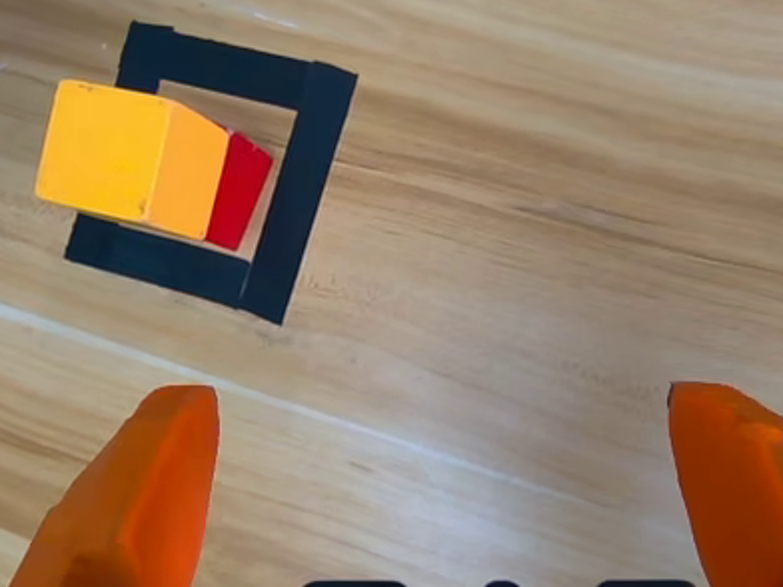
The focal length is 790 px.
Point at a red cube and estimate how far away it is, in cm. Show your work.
Pixel: (238, 190)
Edge pixels: (226, 249), (252, 142)
Span in pixels = √((252 - 226)² + (249 - 142)²) = 110 px
True span ≈ 4.1 cm
Distance = focal length × true span / span in pixels = 790 × 4.1 / 110 = 29.4 cm
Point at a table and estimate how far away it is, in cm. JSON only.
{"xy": [674, 172], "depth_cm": 28.0}
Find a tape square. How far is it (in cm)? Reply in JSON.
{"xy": [298, 194], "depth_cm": 30.8}
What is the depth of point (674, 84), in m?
0.280
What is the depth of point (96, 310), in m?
0.325
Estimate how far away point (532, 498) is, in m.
0.289
